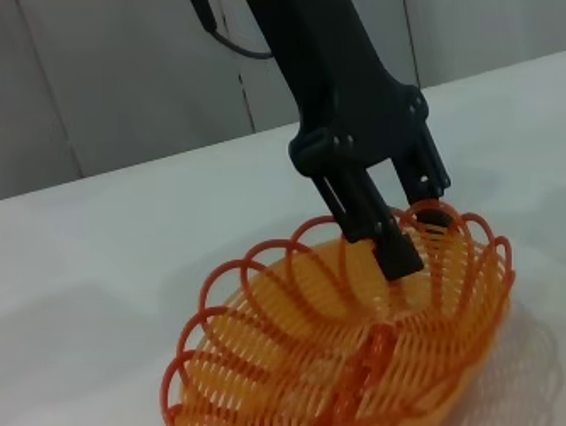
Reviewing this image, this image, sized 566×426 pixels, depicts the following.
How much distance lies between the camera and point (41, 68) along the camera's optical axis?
219.8 centimetres

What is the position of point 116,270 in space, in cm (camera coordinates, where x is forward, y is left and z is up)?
(61.8, 9.8, -3.4)

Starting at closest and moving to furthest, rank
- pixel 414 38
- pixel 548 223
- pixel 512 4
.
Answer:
pixel 548 223
pixel 512 4
pixel 414 38

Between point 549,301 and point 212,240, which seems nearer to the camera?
point 549,301

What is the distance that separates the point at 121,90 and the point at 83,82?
0.08m

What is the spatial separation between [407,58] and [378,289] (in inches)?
70.76

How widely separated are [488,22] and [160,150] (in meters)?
0.93

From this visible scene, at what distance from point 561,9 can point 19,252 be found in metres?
0.88

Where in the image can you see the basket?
[341, 360]

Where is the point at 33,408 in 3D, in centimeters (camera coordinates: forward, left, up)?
(50.4, 11.9, -9.3)

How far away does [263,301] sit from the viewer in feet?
1.55

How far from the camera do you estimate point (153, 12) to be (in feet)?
7.08

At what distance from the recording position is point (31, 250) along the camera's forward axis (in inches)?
26.40

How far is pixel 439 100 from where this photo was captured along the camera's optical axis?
30.67 inches

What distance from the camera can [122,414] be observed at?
0.48m

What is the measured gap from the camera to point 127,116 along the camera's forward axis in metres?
2.27

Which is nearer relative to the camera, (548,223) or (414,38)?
(548,223)

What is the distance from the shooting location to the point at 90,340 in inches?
21.70
